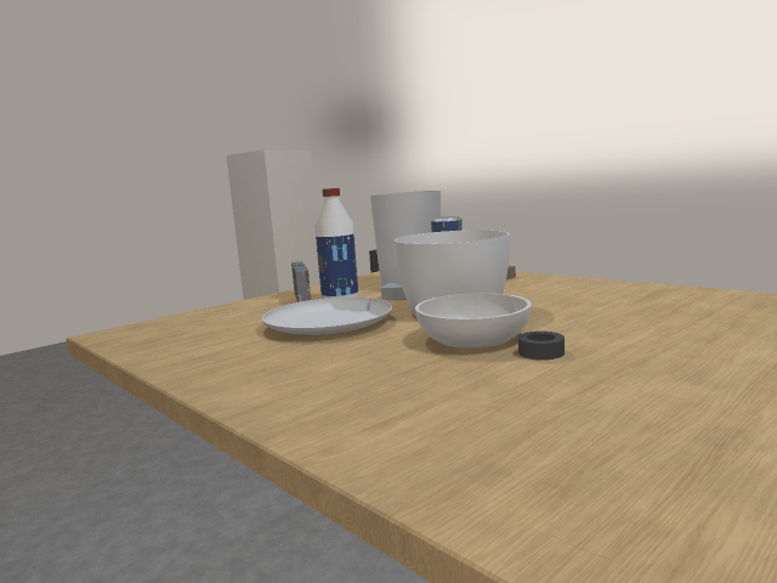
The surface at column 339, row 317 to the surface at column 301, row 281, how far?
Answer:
153 millimeters
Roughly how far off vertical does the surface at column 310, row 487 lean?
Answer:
0 degrees
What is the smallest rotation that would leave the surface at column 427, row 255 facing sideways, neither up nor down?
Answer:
2 degrees
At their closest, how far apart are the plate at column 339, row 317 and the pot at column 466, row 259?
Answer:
26 millimeters
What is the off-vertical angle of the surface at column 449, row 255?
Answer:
3 degrees
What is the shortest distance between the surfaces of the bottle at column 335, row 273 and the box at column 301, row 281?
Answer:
19 millimeters
